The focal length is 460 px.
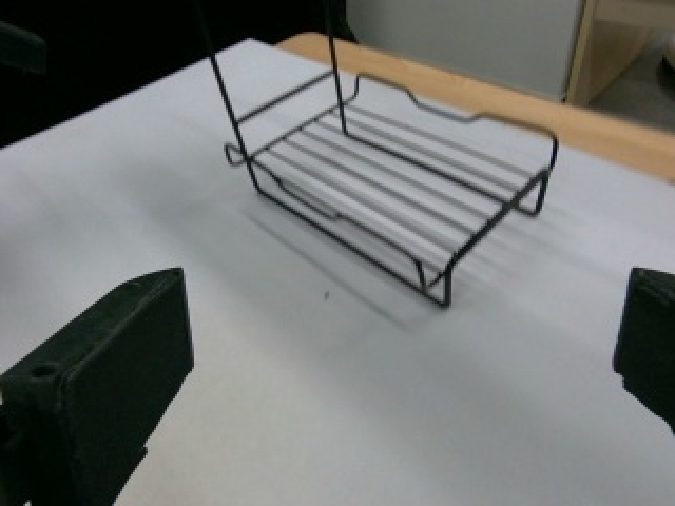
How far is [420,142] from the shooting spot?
1.333 feet

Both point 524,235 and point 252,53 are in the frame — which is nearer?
point 524,235

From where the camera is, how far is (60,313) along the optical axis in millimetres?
325

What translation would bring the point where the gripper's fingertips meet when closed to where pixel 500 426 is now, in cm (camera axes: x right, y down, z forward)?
(6.7, 8.0, 11.1)

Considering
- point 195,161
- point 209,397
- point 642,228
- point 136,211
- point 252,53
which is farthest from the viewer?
point 252,53

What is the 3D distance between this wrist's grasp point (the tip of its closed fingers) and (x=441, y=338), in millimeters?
164

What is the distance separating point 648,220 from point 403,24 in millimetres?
1583

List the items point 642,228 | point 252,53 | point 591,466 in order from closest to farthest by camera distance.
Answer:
point 591,466 → point 642,228 → point 252,53

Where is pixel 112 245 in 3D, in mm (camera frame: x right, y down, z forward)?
(-177, -6, 370)

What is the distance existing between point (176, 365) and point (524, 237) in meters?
0.275

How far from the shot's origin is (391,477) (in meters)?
0.215

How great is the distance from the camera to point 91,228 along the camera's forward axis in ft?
1.276

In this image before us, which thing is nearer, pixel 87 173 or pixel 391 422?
pixel 391 422

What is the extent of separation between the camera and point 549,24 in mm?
1286

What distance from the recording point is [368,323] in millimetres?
279

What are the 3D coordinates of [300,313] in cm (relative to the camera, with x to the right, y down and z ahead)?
(-2.3, 3.8, 29.3)

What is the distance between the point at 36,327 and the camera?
0.319 metres

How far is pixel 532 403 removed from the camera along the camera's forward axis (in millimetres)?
228

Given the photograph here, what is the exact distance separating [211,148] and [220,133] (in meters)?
0.028

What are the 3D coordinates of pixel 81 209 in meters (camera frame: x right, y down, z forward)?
(-0.224, -0.038, 0.411)

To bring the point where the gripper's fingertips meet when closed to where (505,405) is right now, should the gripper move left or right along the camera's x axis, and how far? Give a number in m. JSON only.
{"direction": "right", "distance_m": 0.071}

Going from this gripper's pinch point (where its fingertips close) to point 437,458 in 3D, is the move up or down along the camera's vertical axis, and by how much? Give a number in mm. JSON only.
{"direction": "down", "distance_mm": 92}

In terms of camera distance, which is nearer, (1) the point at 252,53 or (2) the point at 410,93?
(2) the point at 410,93

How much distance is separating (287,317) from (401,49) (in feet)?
5.499

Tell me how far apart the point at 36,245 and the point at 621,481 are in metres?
0.430

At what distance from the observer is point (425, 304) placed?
0.282 m

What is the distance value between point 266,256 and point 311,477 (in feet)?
0.523
